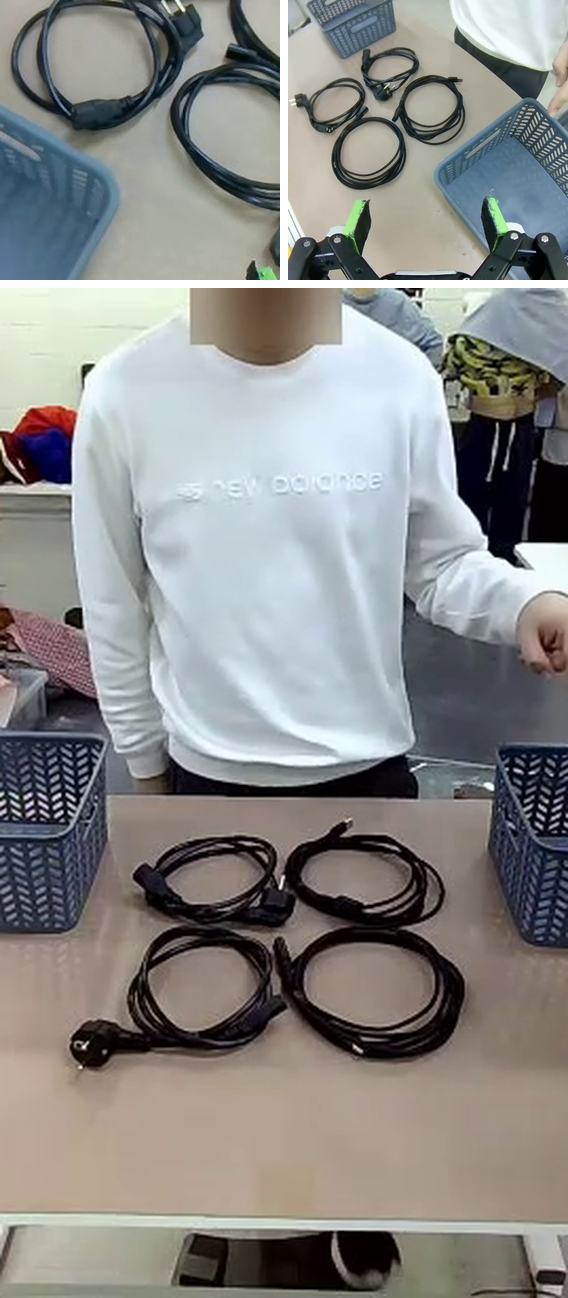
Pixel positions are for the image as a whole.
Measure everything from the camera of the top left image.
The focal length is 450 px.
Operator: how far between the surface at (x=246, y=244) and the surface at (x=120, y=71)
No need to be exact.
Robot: about 8 inches
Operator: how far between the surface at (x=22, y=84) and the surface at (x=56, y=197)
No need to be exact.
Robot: about 5 inches
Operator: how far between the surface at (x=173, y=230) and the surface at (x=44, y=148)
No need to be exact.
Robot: about 6 inches
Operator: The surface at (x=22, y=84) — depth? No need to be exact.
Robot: about 17 inches
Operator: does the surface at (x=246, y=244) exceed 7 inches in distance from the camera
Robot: yes
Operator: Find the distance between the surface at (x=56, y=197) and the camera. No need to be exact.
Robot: about 16 inches
